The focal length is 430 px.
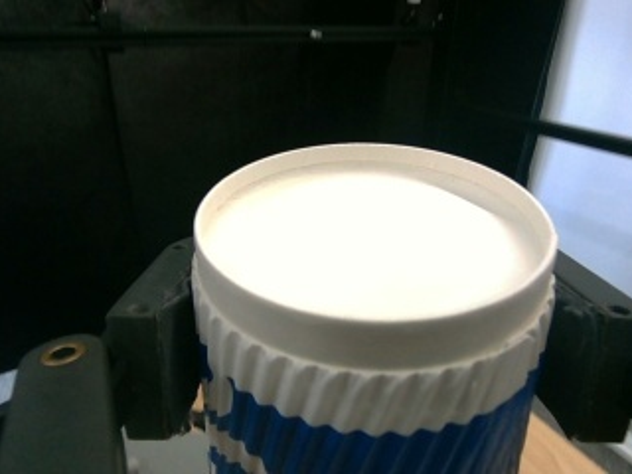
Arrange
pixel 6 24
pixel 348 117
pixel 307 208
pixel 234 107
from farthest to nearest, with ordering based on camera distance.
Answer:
1. pixel 348 117
2. pixel 234 107
3. pixel 6 24
4. pixel 307 208

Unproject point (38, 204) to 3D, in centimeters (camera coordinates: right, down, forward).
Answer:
(-68.7, -8.1, 106.1)

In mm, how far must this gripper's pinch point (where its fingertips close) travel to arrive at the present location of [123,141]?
1160

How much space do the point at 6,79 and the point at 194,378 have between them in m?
1.133

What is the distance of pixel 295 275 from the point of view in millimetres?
66

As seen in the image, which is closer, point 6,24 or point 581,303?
point 581,303

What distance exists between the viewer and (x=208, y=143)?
122.6cm

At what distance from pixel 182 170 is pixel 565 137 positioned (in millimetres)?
1042

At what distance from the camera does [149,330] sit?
6.8 centimetres

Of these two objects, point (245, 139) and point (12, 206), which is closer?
point (12, 206)

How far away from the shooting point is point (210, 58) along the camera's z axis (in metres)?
1.121

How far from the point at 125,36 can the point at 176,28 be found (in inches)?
4.71

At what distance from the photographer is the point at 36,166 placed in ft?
3.369

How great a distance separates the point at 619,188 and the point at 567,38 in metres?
0.550

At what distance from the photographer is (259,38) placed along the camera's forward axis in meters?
1.102

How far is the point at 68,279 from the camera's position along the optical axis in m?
1.176

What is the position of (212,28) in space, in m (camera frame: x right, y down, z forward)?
(-0.254, -0.511, 1.048)

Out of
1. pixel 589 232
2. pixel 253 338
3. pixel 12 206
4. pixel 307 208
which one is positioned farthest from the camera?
pixel 589 232

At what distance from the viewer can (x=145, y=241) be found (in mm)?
1255

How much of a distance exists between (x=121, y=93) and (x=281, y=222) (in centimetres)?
115.9

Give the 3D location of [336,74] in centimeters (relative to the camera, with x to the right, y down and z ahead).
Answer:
(6.3, -49.3, 129.5)

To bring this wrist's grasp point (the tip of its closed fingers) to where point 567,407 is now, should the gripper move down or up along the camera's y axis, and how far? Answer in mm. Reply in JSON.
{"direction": "down", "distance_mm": 24}

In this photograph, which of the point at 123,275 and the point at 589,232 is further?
the point at 589,232

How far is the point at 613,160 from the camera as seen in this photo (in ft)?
4.820

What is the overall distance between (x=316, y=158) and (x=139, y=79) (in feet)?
3.735

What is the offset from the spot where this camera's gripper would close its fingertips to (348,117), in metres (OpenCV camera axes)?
(0.096, -0.393, 1.275)

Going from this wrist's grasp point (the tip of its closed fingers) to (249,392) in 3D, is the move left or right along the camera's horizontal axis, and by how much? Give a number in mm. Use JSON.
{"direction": "left", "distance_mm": 19}
